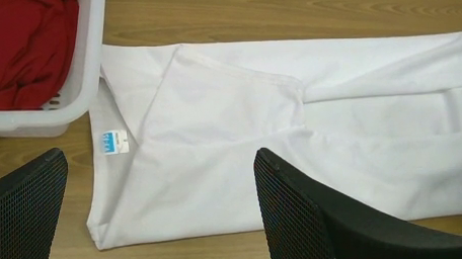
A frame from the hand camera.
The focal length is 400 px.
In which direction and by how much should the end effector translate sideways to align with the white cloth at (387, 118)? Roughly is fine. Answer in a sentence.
Taken left-right from the claw, the white cloth at (387, 118) is located 27 cm to the right.
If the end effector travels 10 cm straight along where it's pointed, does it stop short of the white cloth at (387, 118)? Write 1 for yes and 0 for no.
1
